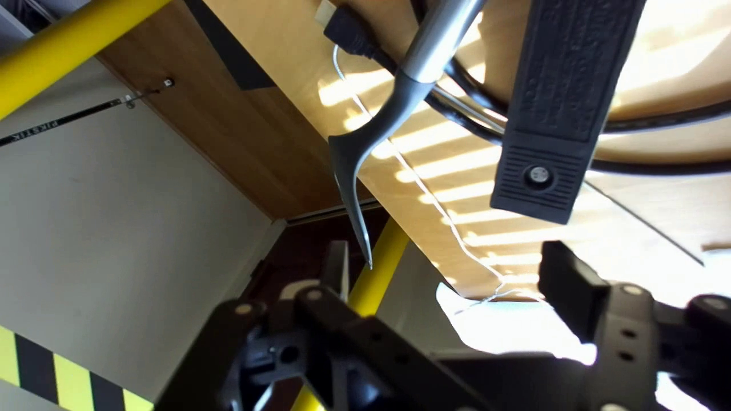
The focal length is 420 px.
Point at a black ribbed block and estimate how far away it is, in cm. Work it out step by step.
Pixel: (563, 113)
Opposite edges: (513, 90), (607, 113)
Apparent size = sqrt((607 - 513)**2 + (113 - 90)**2) = 97 px
Actual size ~ 3.7 cm
Distance = focal length * actual size / apparent size = 420 * 3.7 / 97 = 16.0 cm
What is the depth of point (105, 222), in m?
1.571
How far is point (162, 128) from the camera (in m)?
1.810
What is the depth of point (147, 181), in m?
1.720
